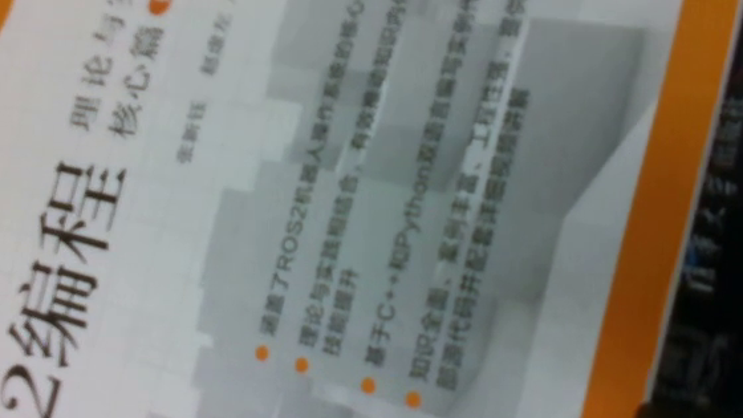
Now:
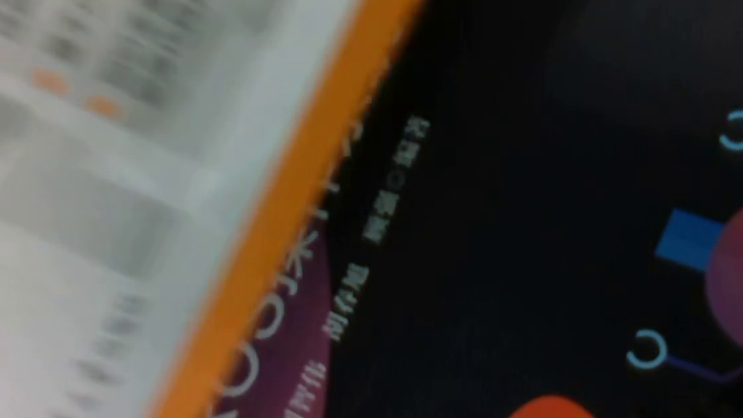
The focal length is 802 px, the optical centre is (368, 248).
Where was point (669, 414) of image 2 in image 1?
on the gripper
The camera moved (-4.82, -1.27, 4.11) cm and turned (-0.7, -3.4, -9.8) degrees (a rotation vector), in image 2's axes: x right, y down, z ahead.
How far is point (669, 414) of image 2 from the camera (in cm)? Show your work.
Same point in image 1: it moves with the camera, so can't triangulate
Estimated depth ≈ 11.0 cm
